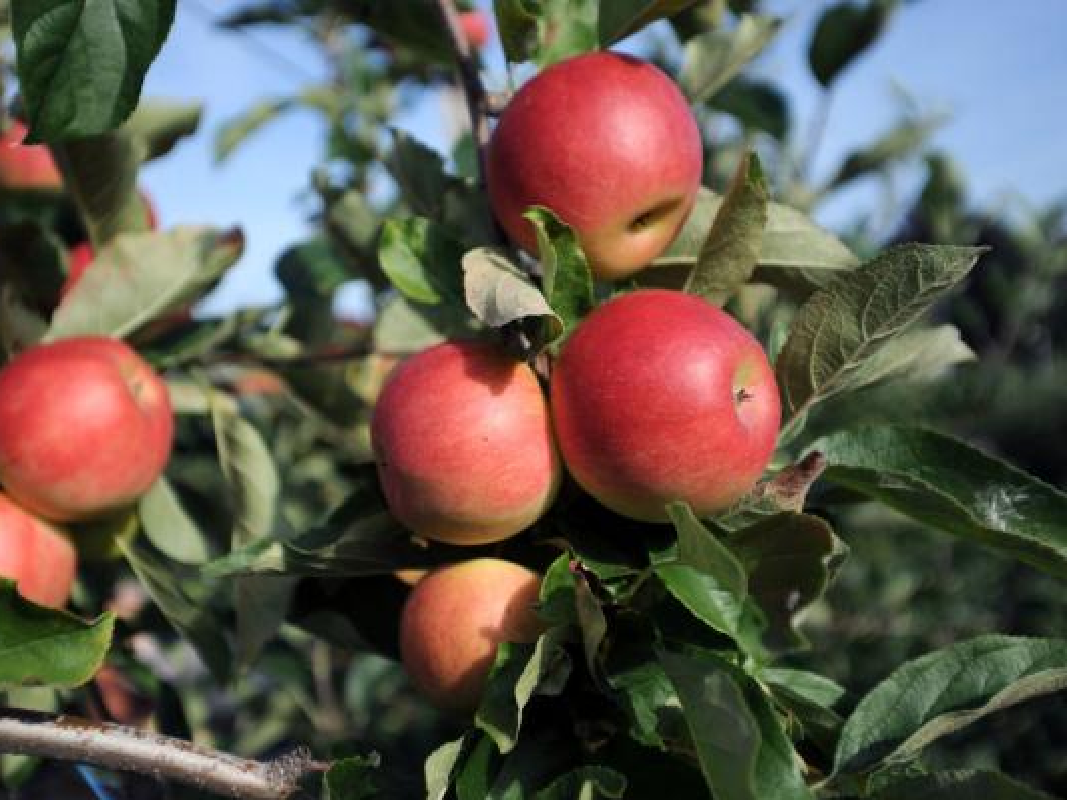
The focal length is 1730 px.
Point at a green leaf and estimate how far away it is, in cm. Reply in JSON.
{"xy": [338, 545], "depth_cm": 55.4}
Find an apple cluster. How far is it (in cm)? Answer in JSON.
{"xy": [607, 372], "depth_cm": 51.1}
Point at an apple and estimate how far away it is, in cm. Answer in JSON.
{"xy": [597, 159], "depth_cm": 53.7}
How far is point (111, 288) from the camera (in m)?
0.69
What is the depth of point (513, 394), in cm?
53.0
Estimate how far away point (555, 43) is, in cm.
59.1
